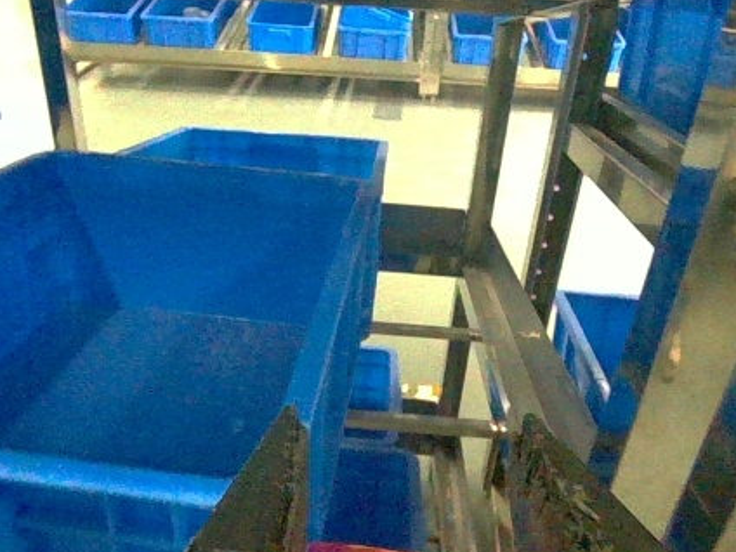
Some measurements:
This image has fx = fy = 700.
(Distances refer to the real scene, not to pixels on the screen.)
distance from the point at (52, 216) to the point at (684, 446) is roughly 58 cm
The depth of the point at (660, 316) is 31 cm.
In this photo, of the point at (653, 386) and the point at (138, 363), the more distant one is the point at (138, 363).
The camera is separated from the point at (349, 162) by 108 cm.
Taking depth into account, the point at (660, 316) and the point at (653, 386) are 4 cm apart.
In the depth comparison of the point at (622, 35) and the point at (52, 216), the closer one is the point at (52, 216).
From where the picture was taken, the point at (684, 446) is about 35 cm away.
